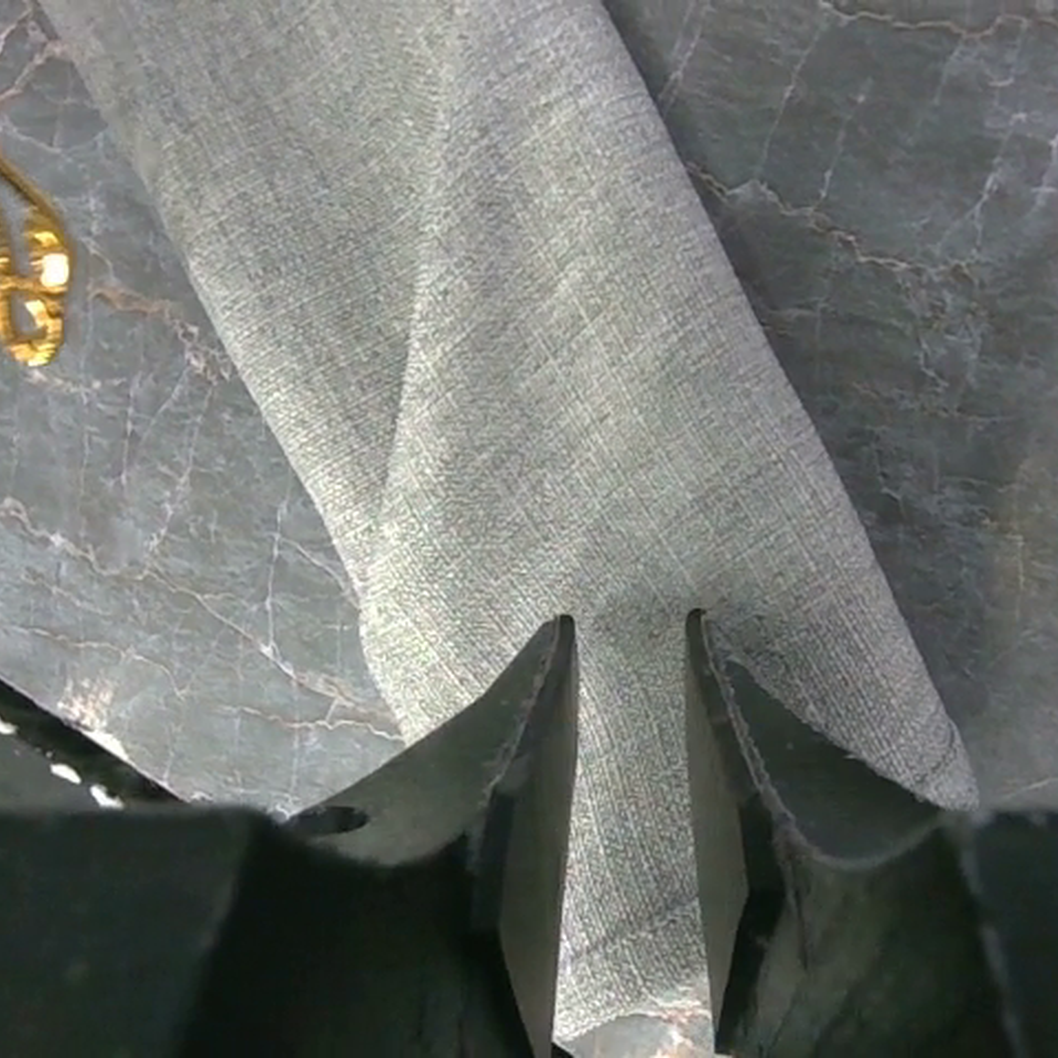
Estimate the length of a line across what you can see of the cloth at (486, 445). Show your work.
Physical size ~ 7.8 cm
Opposite edges: (328, 523), (751, 315)
Size in pixels = sqrt((751 - 328)**2 + (523 - 315)**2) = 471 px
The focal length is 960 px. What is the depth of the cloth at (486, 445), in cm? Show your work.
Depth = focal length * physical size / size in pixels = 960 * 7.8 / 471 = 15.9 cm
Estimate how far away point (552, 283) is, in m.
0.15
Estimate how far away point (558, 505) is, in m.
0.15
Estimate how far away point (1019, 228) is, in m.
0.15
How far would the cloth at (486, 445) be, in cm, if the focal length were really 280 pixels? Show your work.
Depth = focal length * physical size / size in pixels = 280 * 7.8 / 471 = 4.6 cm
